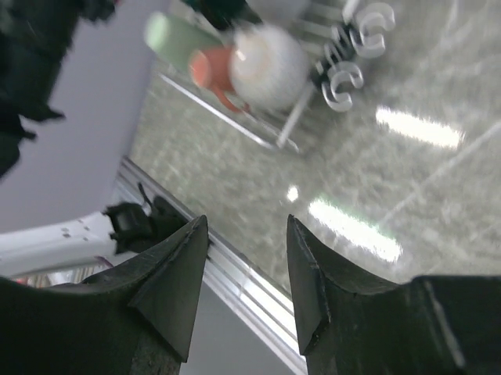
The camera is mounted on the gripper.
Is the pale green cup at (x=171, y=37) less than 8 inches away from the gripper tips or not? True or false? false
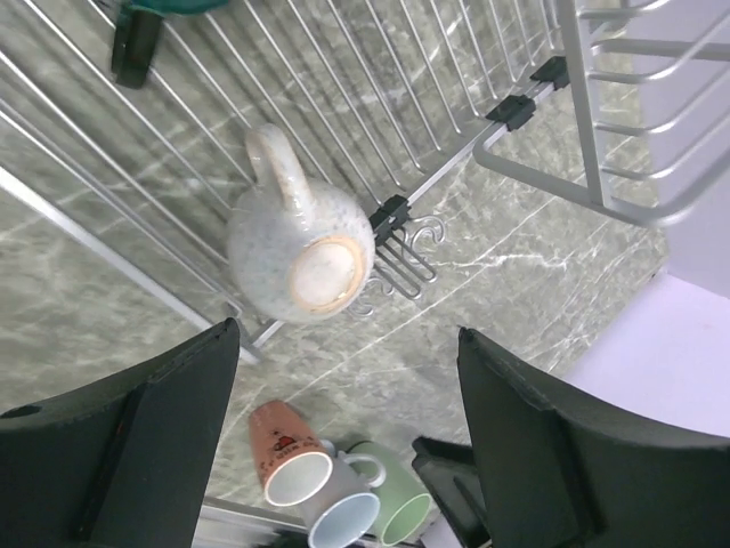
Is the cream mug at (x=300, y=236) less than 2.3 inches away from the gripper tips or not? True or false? false
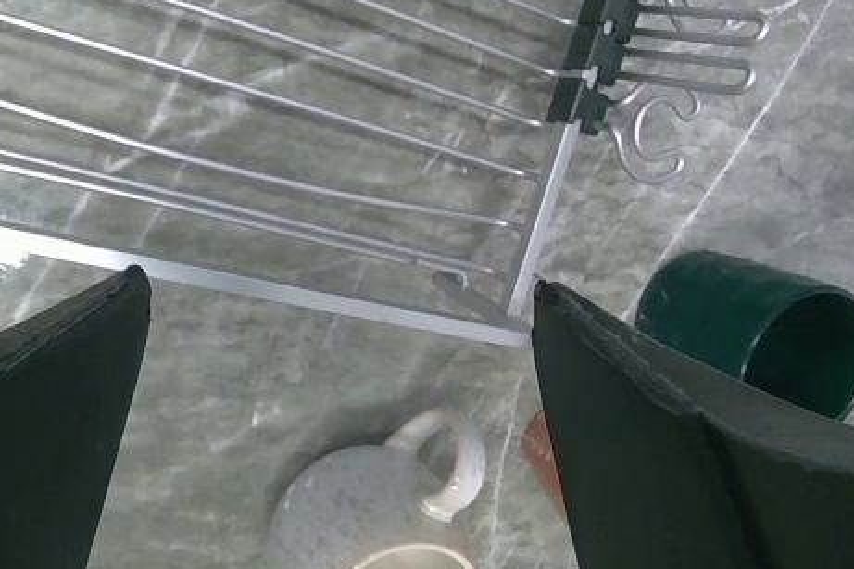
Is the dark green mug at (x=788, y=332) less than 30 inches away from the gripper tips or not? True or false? true
